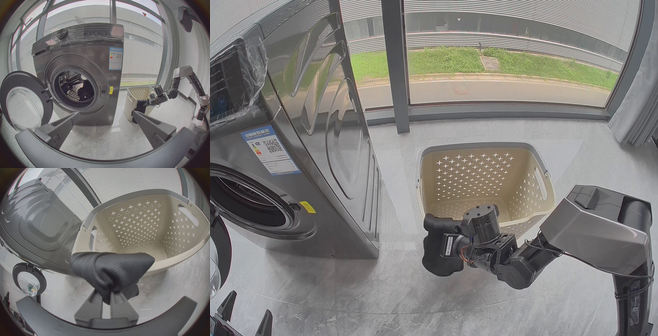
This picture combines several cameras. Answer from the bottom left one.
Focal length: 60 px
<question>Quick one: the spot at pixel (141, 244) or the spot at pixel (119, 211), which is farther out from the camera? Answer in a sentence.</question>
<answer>Comparing the spot at pixel (119, 211) with the spot at pixel (141, 244), the object at greater depth is the spot at pixel (141, 244).</answer>
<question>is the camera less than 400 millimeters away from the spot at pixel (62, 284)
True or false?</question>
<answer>false</answer>
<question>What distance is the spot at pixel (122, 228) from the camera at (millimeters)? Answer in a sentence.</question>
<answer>The camera sees the spot at pixel (122, 228) at a depth of 285 millimeters.</answer>
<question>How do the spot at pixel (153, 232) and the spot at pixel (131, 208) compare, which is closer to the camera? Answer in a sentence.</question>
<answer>Comparing how far the spot at pixel (153, 232) and the spot at pixel (131, 208) are from the camera, the nearer is the spot at pixel (131, 208).</answer>
